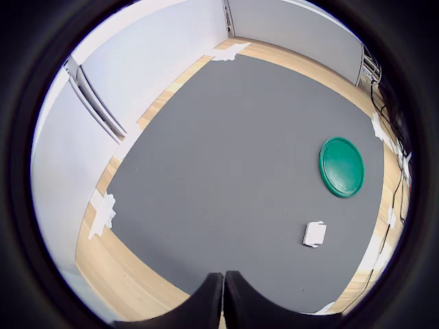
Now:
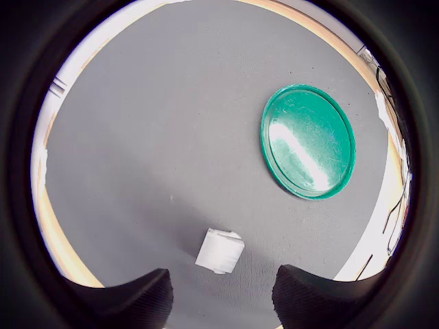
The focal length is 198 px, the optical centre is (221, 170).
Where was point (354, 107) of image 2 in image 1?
[360, 139]
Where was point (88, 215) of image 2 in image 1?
[211, 242]
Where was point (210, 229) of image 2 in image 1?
[309, 223]
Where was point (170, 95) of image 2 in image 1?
[270, 154]
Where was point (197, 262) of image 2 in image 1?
[304, 243]
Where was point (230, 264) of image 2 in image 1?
[321, 238]
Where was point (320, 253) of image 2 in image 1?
[358, 226]
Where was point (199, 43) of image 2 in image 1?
[272, 115]
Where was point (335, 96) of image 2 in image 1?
[349, 138]
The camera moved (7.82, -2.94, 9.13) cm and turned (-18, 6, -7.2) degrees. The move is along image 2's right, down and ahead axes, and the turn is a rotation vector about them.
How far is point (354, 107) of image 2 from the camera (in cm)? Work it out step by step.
Match in image 1: (360, 139)
Lens distortion: too large to triangulate
Estimated depth: about 12.7 cm
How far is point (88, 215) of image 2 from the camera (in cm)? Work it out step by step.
Match in image 1: (211, 242)
Lens distortion: too large to triangulate
Estimated depth: about 12.0 cm
